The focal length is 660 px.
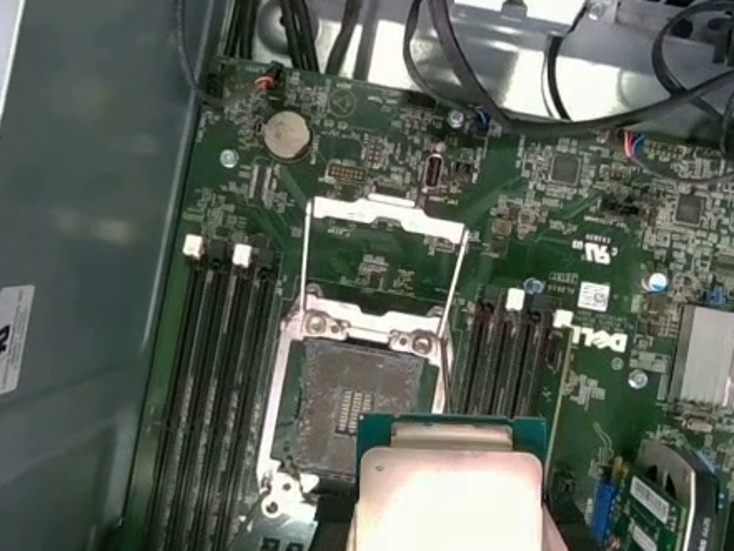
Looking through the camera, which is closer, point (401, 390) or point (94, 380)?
point (94, 380)

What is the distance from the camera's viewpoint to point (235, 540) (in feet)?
0.963

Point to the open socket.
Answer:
(367,403)

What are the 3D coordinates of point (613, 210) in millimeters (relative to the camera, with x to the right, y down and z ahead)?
(108, -28, 282)

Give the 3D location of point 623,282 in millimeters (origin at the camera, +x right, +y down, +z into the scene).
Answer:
(114, 3, 286)

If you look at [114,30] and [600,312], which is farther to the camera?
[600,312]

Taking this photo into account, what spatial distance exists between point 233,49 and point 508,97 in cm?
12.8

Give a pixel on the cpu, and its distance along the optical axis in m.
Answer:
(448, 538), 0.150 m

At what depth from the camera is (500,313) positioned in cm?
28.3

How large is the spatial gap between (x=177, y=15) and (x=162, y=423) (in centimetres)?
16.7

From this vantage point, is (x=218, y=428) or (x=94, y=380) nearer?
(x=94, y=380)

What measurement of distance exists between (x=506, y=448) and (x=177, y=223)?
0.633 feet

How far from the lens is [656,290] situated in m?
0.281

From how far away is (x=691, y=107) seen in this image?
29.4 cm

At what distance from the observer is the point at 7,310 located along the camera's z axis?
0.585 feet

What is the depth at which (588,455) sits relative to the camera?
0.947ft

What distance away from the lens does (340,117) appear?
0.952 ft

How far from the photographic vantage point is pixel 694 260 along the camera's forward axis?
285mm

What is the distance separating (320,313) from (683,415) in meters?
0.166
